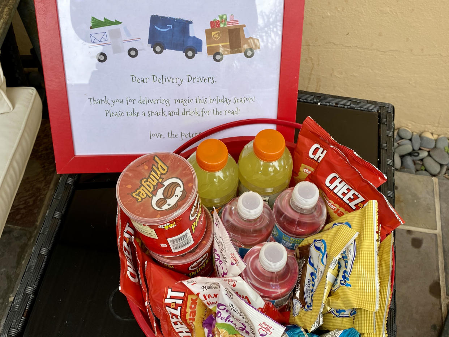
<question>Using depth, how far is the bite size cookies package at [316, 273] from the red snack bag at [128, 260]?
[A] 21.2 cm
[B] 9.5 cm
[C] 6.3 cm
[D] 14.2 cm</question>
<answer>A</answer>
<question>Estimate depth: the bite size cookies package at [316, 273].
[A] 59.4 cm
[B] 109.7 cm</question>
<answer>A</answer>
